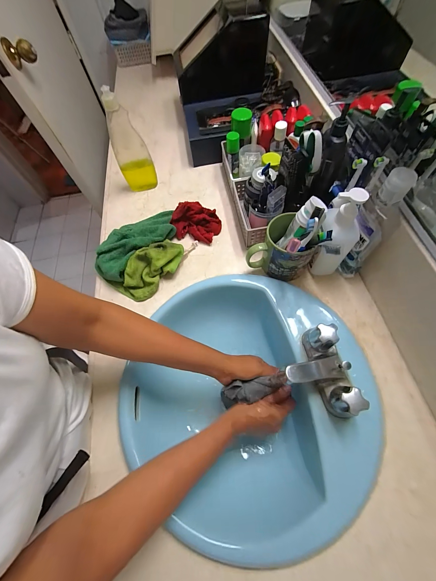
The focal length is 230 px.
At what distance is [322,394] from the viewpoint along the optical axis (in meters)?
0.387

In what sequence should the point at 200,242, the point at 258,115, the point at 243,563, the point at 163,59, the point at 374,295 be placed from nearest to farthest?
the point at 243,563 → the point at 374,295 → the point at 200,242 → the point at 258,115 → the point at 163,59

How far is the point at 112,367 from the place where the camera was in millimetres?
462

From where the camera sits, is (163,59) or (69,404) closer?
(69,404)

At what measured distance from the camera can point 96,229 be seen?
198.0 centimetres

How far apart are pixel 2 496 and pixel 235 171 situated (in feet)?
2.370

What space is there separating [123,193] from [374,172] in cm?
64.4

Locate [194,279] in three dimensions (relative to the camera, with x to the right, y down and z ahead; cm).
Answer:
(-5.6, -2.6, 54.4)

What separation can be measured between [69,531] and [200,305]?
1.222 ft

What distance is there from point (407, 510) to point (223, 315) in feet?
1.393

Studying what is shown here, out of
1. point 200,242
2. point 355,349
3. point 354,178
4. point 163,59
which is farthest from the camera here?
point 163,59

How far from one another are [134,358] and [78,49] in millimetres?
1756

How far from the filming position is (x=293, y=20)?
0.796 metres

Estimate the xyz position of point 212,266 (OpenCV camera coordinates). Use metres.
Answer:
(-0.013, -0.058, 0.563)

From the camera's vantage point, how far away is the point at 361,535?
1.109ft

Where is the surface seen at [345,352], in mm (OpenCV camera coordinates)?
(238, 116, 428)

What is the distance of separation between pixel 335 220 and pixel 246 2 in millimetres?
862

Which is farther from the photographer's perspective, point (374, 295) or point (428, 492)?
point (374, 295)

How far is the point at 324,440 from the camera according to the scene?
14.27 inches

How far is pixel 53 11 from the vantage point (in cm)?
112.9

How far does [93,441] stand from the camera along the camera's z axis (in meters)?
0.395

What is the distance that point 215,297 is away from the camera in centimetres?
51.7

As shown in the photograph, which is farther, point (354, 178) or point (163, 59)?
point (163, 59)
